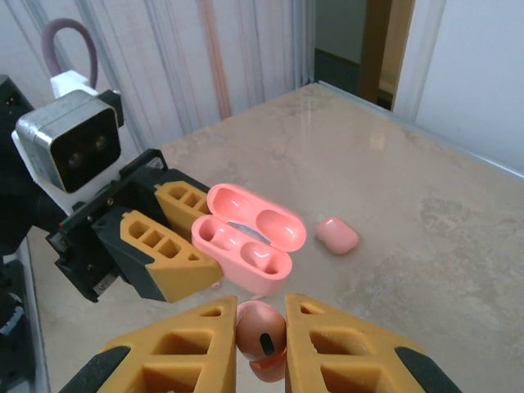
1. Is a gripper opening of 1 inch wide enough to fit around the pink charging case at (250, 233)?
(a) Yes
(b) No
(b) No
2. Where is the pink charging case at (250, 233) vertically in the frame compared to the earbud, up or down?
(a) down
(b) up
(b) up
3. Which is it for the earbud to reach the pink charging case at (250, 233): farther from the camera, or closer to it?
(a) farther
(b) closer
(a) farther
